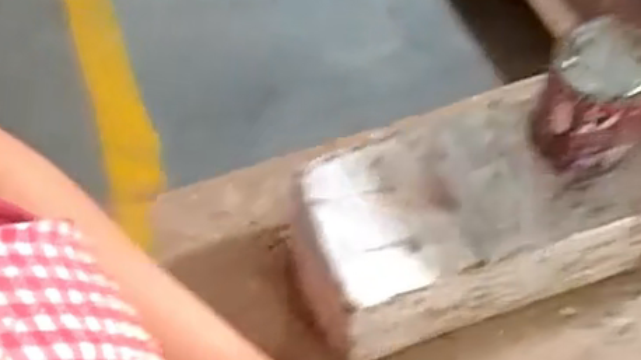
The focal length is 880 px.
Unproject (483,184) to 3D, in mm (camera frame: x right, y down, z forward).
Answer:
(103, 3, 562)

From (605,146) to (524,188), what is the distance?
2.13 inches

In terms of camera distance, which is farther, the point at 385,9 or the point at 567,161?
the point at 385,9

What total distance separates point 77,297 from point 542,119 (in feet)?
1.195

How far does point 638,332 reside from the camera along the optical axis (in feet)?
2.035

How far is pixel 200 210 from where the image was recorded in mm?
661

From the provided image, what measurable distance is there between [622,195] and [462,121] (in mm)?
113

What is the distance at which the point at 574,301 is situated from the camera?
2.062 feet

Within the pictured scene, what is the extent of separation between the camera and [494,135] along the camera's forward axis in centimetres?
58.4

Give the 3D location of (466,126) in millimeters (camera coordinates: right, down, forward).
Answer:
(98, -36, 600)

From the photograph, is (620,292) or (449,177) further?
(620,292)

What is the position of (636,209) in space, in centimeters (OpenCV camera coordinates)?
(19.7, 1.9, 56.1)

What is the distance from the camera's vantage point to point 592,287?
63.5 cm

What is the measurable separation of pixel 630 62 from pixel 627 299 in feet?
0.621

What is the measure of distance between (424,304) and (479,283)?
3.6cm

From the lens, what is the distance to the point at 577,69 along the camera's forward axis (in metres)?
0.535

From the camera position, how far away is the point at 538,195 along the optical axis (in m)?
0.560

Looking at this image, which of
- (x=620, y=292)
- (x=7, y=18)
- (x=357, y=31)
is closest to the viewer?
(x=620, y=292)

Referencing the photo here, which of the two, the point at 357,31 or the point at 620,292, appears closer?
the point at 620,292

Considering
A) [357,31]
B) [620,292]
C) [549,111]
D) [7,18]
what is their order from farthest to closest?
1. [7,18]
2. [357,31]
3. [620,292]
4. [549,111]

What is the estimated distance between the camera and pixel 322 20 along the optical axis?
1986mm

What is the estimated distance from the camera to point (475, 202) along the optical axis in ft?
1.820

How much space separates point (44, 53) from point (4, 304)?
2.101 m
